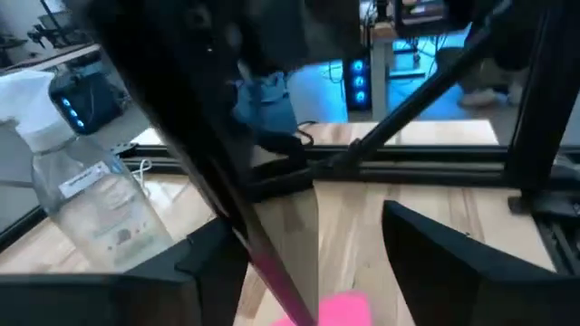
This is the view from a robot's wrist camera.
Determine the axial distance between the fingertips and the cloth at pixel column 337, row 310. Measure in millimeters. Something like 118 millimeters.
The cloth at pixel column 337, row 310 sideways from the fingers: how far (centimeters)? That's 3.2 centimeters right.
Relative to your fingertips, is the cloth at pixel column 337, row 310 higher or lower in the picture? In the picture, the cloth at pixel column 337, row 310 appears lower than the fingertips.
